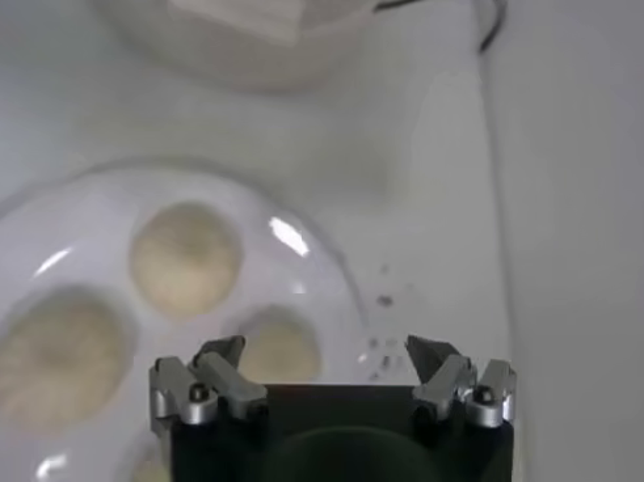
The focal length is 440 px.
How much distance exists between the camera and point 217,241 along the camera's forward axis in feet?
1.13

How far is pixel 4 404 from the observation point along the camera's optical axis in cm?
27.0

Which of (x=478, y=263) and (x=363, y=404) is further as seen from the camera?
(x=478, y=263)

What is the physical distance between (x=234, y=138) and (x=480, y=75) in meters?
0.32

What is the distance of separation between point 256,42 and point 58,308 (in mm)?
246

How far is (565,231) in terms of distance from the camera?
0.42 meters

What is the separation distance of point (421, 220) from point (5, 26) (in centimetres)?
39.2

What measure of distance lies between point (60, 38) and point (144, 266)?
0.20 metres

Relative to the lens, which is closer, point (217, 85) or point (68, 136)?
point (68, 136)

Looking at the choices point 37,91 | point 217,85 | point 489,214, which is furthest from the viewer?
point 489,214

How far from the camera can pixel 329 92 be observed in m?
0.43

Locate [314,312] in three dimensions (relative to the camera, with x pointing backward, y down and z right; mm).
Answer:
(-357, 59, -7)

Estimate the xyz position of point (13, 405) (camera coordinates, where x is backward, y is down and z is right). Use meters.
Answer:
(-0.273, 0.107, -0.201)

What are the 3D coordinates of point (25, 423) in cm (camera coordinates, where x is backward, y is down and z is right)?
(-27.3, 11.9, -19.3)

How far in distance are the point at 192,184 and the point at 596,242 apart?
0.35 meters

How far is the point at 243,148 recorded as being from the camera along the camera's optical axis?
1.251ft

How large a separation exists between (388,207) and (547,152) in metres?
0.17

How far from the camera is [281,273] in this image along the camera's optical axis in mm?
356

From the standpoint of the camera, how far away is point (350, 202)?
41.1cm

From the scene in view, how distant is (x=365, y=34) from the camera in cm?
46.8

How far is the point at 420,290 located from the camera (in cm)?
41.9

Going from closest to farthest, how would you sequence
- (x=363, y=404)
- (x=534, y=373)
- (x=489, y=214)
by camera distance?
(x=363, y=404)
(x=534, y=373)
(x=489, y=214)

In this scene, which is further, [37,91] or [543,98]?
[543,98]
